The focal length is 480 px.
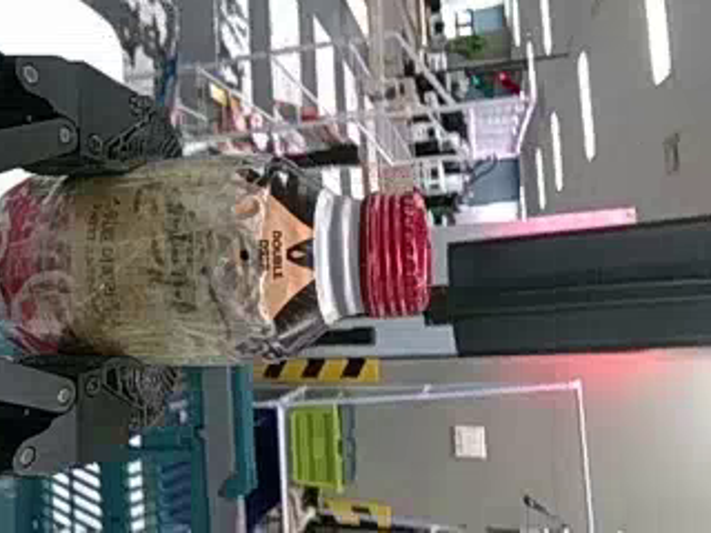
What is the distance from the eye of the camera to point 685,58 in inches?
131.79

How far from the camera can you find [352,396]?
83.15 inches

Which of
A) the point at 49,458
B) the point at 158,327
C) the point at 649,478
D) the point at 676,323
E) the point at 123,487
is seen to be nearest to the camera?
the point at 49,458

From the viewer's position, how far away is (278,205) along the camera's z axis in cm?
13.2

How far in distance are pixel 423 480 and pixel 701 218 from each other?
1460mm

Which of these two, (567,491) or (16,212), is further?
(567,491)

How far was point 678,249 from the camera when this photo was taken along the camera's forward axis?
122.9 centimetres

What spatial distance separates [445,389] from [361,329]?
51.7cm

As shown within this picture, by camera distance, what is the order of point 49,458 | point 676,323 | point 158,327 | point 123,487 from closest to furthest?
point 49,458 → point 158,327 → point 123,487 → point 676,323

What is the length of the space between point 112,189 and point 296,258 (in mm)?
62

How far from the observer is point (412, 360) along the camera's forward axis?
2104mm

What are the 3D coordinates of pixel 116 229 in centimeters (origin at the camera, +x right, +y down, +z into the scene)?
(-6.9, -1.1, 13.8)

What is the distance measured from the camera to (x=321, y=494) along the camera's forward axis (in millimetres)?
2189

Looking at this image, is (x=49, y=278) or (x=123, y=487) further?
(x=123, y=487)

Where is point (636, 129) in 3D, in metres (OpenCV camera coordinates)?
(2.447, -1.192, 4.176)

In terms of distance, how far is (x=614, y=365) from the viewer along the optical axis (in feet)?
6.21

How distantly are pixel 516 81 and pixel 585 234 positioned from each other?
22.754 feet

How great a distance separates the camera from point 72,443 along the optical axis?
0.409 ft

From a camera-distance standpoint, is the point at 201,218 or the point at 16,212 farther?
the point at 16,212

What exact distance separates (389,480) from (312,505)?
0.36m

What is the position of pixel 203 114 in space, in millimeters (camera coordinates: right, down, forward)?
(-566, -567, 1777)

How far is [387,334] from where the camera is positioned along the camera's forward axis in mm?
2128

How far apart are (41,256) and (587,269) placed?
4.267 feet
